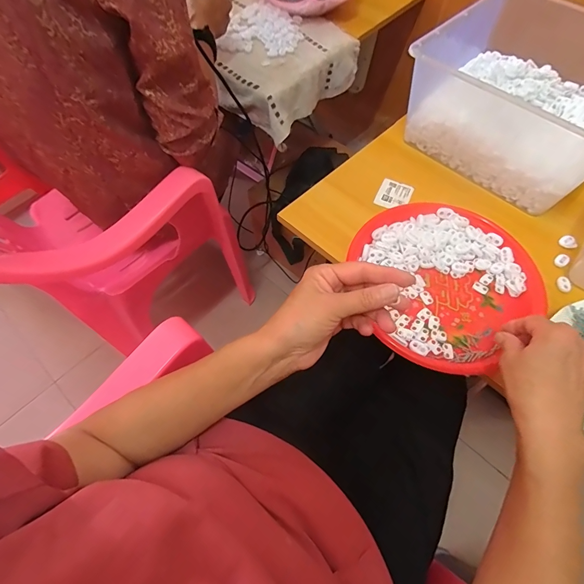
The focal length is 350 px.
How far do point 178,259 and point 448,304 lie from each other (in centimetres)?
51.1

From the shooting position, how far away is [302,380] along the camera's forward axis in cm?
49.4

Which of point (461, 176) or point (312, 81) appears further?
point (312, 81)

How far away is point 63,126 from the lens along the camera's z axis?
0.440 meters

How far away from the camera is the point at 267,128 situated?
701mm

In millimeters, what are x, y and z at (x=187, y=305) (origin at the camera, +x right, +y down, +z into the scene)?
(-312, 40, 1030)

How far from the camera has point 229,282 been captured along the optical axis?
103.3 centimetres

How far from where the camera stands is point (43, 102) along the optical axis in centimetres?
40.9

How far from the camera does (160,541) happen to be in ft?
0.750

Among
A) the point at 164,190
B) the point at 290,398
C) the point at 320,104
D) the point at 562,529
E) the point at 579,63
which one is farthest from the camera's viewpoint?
the point at 320,104

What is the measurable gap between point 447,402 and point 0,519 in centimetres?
46.7

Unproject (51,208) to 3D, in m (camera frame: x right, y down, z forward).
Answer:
(-0.522, -0.181, 0.750)

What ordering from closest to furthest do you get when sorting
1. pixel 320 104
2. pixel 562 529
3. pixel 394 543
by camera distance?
pixel 562 529 → pixel 394 543 → pixel 320 104

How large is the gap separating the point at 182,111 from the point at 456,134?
1.303 ft

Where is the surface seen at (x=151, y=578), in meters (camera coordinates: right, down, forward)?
(-0.085, 0.173, 0.208)

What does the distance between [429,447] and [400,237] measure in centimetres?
27.9

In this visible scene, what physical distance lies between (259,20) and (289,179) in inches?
13.00

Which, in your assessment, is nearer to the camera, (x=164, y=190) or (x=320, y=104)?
(x=164, y=190)

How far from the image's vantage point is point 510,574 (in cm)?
26.3

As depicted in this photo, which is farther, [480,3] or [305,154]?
[305,154]

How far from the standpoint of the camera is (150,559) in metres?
0.217

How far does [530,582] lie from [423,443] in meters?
0.196

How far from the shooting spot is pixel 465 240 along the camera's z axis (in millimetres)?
472
